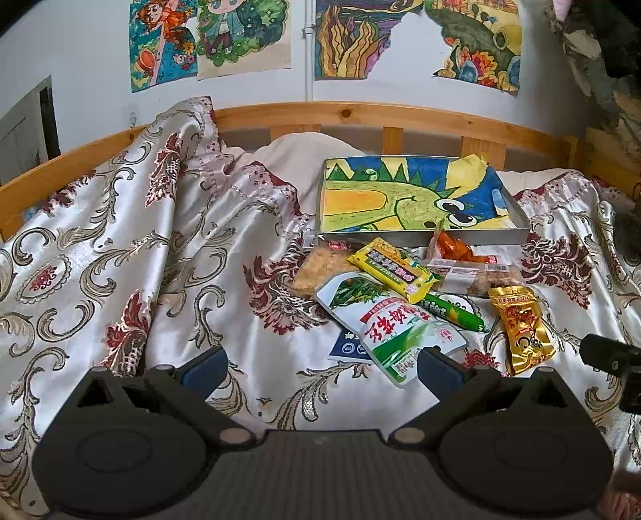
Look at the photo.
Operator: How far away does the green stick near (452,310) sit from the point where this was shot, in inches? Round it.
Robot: 12
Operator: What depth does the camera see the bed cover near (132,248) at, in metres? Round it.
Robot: 0.32
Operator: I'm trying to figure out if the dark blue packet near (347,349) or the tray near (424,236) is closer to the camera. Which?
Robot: dark blue packet
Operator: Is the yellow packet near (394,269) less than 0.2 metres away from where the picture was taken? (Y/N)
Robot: N
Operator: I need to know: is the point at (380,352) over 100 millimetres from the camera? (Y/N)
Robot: Y
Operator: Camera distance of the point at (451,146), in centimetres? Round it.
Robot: 60
